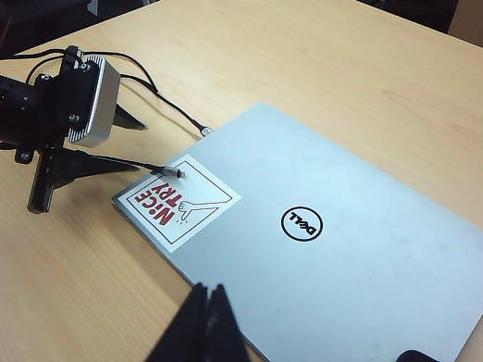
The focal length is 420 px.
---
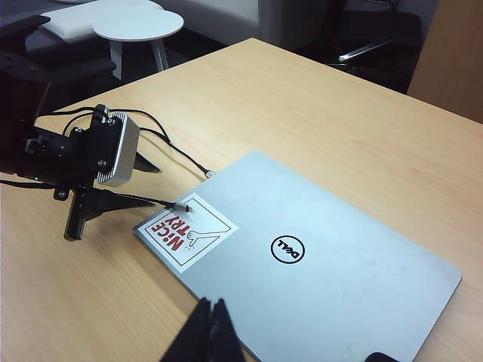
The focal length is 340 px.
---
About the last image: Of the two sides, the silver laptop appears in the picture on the right.
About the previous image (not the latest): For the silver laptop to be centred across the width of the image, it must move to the left.
